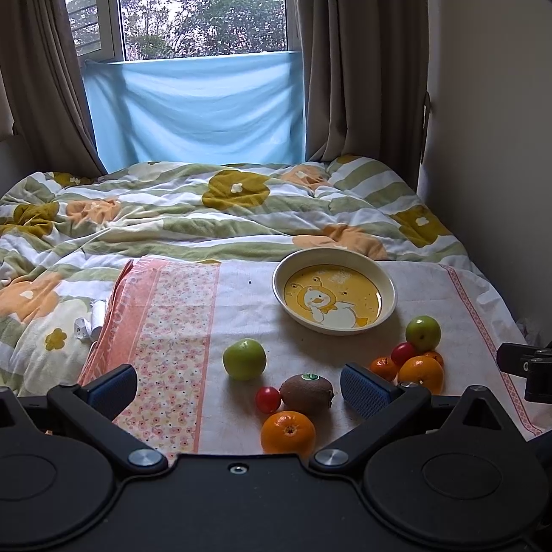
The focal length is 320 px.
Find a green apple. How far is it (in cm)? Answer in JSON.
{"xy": [244, 359], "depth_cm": 37.5}
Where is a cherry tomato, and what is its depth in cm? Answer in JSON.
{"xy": [268, 399], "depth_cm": 35.0}
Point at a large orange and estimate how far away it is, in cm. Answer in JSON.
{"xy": [286, 432], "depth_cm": 29.7}
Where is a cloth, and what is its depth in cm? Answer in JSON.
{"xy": [364, 50], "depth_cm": 98.4}
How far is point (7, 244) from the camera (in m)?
0.91
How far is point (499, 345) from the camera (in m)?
0.39
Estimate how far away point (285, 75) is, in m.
1.31
